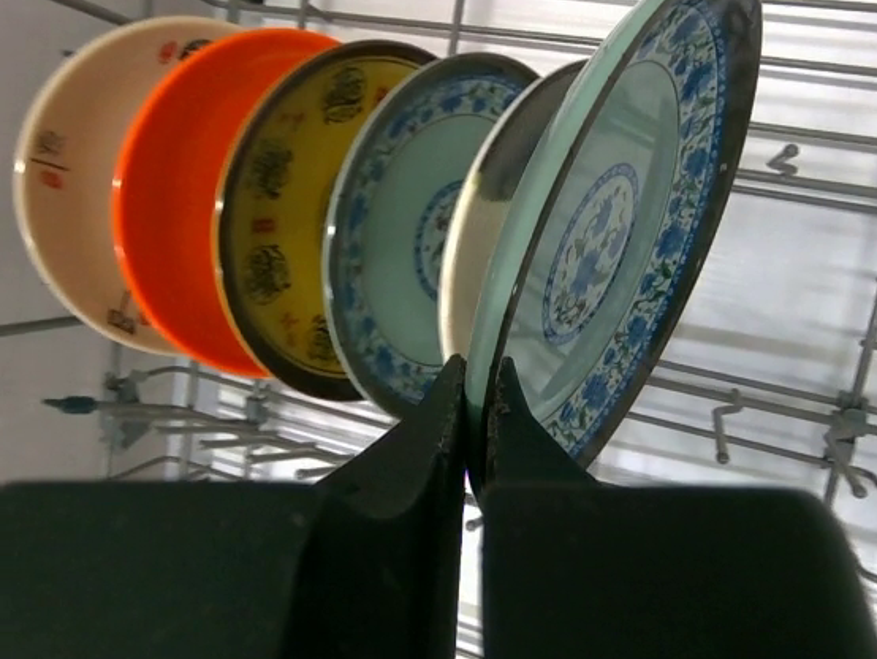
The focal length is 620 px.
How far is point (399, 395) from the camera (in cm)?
23.9
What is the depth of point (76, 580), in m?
0.031
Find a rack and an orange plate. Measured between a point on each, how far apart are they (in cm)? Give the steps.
Rack: at (255, 433), depth: about 35.7 cm
Orange plate: at (174, 154), depth: about 23.2 cm
Gap in the image plane: about 13.4 cm
Depth gap = 35.7 - 23.2 = 12.5 cm
Total distance = sqrt(gap in the image plane^2 + depth gap^2) = sqrt(13.4^2 + 12.5^2) = 18.3 cm
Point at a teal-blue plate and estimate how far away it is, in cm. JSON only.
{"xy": [618, 206], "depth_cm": 19.2}
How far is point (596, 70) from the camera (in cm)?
11.5
